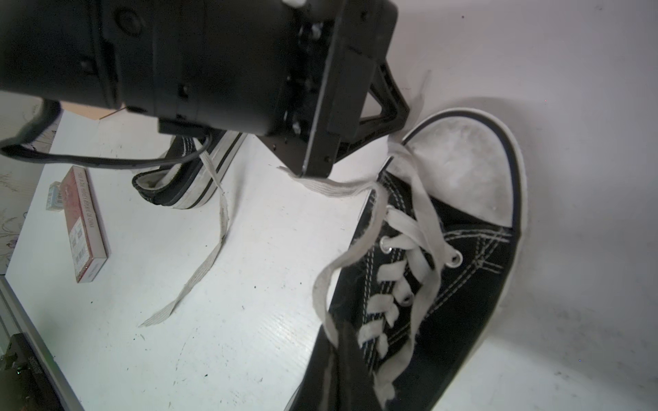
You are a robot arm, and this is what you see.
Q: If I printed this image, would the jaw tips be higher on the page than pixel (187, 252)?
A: No.
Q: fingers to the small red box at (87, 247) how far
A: Around 40.2 cm, I'd say.
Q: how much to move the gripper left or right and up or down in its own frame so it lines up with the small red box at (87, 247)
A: You'd move 33.6 cm left and 10.3 cm down.
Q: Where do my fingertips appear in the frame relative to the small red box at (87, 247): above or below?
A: In the frame, the fingertips are below the small red box at (87, 247).
